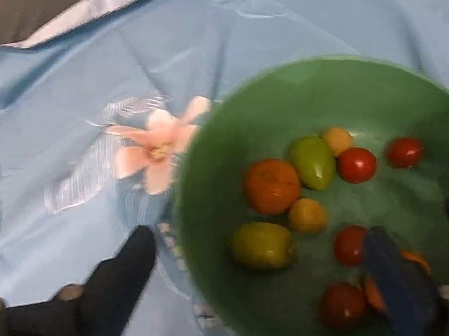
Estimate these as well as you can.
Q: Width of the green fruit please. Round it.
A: 3 centimetres
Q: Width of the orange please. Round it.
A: 4 centimetres
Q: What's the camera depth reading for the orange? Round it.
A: 21 centimetres
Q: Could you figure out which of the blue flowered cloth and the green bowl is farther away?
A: The blue flowered cloth
